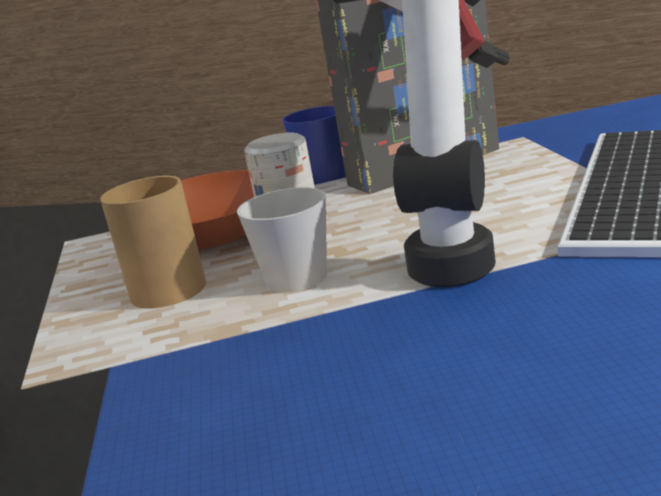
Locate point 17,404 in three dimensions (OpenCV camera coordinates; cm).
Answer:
(-96.4, 48.2, 249.1)

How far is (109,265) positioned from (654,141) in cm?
66.6

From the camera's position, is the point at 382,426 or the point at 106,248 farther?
the point at 106,248

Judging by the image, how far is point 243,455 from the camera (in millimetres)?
558

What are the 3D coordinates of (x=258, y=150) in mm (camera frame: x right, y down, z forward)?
(-75, -101, 835)

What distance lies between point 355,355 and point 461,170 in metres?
0.185

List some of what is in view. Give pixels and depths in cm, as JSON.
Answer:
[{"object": "mug", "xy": [154, 241], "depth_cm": 78.4}, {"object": "cup", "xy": [288, 237], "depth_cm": 75.8}]

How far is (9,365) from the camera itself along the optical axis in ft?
9.024

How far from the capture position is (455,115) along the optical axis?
0.713m

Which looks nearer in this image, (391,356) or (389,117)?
(391,356)

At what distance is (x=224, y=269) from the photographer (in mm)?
875

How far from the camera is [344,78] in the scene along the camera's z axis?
98.4 centimetres

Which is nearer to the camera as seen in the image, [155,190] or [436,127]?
[436,127]

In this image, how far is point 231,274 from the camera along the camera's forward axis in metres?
0.859

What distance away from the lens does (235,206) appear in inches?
40.61

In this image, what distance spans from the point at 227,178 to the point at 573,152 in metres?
0.448

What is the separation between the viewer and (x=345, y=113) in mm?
1010

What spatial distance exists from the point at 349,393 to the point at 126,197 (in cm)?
36.0
